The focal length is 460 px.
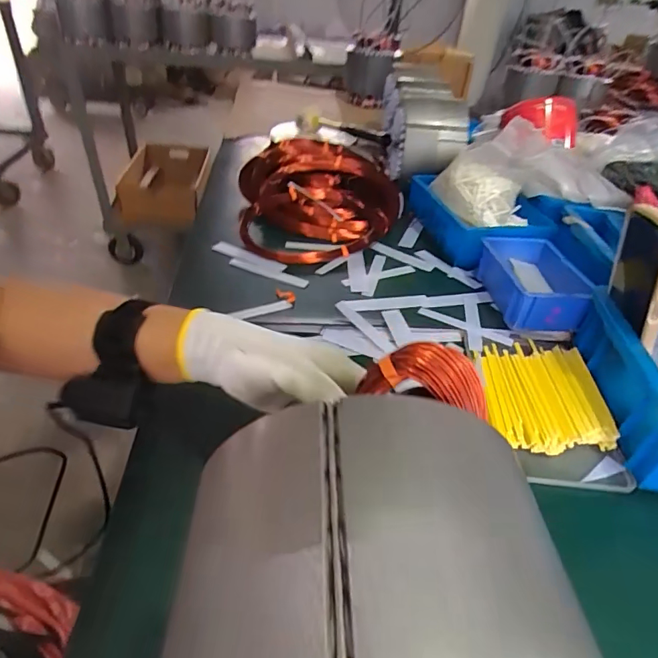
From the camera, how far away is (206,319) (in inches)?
13.71

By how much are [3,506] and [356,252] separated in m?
1.09

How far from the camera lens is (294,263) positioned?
0.61 meters

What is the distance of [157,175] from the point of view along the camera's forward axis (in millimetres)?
2192

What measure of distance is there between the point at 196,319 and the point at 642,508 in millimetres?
388

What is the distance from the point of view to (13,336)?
35.7cm

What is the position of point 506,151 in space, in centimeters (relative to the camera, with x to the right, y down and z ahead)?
(25.2, -25.3, 65.0)

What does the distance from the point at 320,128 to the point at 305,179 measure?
31.9 centimetres

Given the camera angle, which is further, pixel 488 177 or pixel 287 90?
pixel 287 90

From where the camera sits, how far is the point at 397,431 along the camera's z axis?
175mm

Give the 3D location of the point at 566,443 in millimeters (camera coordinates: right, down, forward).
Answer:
(210, 102, 404)

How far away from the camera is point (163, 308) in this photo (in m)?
0.36

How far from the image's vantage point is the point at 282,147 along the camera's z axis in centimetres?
82.4

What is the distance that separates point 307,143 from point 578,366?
0.60 metres

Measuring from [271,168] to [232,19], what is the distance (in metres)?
1.00

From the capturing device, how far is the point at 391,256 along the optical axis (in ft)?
2.16

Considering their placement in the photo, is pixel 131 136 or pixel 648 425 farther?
pixel 131 136

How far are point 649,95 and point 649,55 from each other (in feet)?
2.17

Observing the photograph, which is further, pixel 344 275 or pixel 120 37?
pixel 120 37

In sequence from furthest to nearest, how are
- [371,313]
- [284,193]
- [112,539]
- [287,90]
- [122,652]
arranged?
[287,90]
[284,193]
[371,313]
[112,539]
[122,652]

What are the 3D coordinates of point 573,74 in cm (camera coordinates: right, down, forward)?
(73.2, -76.0, 136.7)

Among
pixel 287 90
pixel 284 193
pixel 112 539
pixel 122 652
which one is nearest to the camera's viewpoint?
pixel 122 652

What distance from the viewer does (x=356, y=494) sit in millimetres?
167
